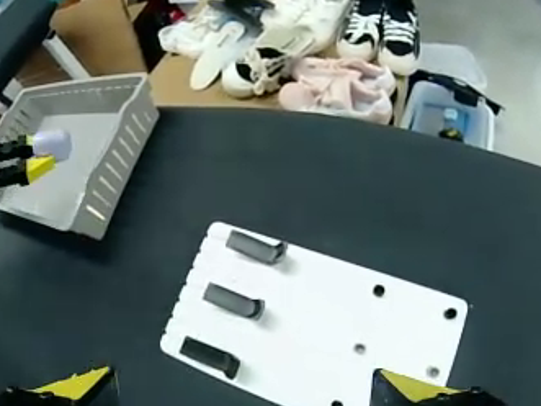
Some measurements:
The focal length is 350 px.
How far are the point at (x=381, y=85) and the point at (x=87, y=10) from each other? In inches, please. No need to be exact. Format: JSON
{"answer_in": 52}

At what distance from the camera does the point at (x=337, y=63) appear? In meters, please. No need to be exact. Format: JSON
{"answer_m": 0.72}

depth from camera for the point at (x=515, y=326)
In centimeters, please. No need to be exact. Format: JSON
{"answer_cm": 29}

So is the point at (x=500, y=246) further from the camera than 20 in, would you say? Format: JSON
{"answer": false}

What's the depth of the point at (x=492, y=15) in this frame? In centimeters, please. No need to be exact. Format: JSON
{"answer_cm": 158}

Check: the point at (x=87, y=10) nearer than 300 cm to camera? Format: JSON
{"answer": true}

